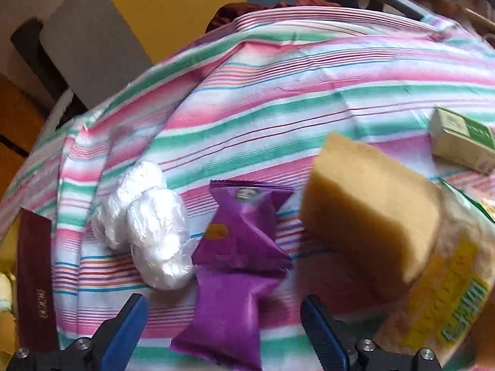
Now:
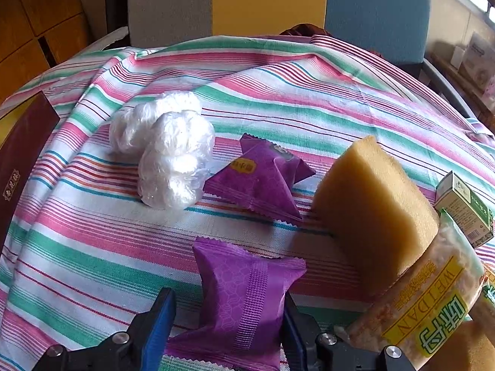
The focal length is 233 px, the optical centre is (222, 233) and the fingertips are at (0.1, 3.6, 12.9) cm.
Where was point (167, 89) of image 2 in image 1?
[127, 155]
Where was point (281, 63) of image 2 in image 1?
[216, 70]
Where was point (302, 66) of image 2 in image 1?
[238, 62]
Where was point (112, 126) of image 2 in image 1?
[94, 230]
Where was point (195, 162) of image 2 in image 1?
[176, 239]
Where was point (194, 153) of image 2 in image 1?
[172, 231]
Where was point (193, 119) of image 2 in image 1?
[155, 198]
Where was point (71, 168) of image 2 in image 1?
[83, 275]
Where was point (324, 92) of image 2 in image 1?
[272, 78]
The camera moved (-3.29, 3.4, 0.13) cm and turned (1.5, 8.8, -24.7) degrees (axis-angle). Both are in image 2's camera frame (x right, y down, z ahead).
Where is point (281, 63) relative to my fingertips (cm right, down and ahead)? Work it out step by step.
Same point in image 1: (216, 70)
Lens distortion: too large to triangulate
Depth by eye ≈ 20.4 cm
Right of the camera ≈ 6.6 cm
Down from the camera ≈ -19.2 cm
Offset = (right, down, depth) - fingertips = (6.6, -19.2, 20.4) - (0.1, 3.6, 12.9) = (6.5, -22.8, 7.5) cm
Between the fingers? no
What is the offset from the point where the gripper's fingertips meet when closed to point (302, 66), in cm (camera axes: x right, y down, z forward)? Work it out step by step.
Same point in image 1: (238, 62)
Lens distortion: too large to triangulate
Depth by eye ≈ 20.8 cm
Right of the camera ≈ 9.3 cm
Down from the camera ≈ -19.5 cm
Offset = (right, down, depth) - fingertips = (9.3, -19.5, 20.8) - (0.1, 3.6, 12.9) = (9.2, -23.1, 7.9) cm
Between the fingers? no
